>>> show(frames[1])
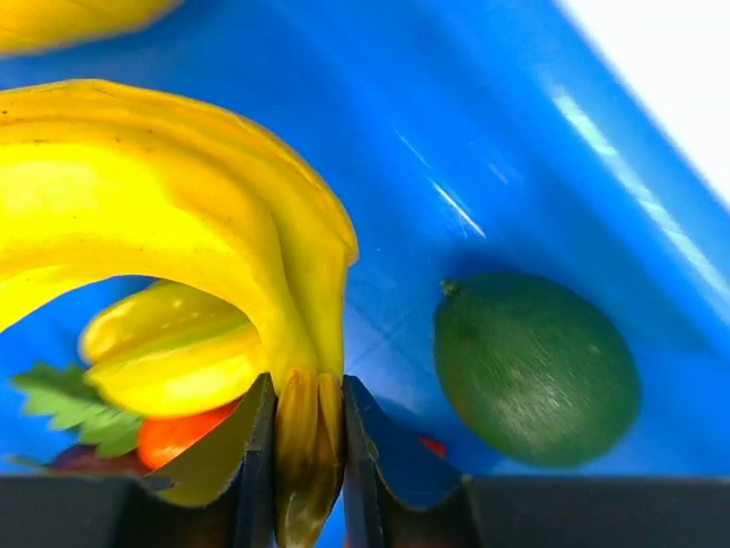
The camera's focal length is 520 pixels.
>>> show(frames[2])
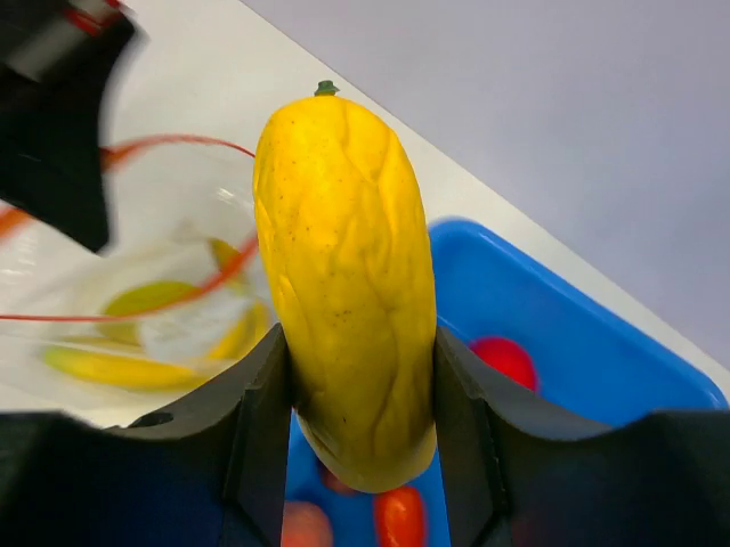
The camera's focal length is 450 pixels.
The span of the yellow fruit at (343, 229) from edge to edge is 4.3cm.
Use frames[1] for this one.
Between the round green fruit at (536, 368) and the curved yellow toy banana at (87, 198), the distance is 15.1cm.
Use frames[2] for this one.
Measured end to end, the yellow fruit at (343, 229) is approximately 11.1cm.
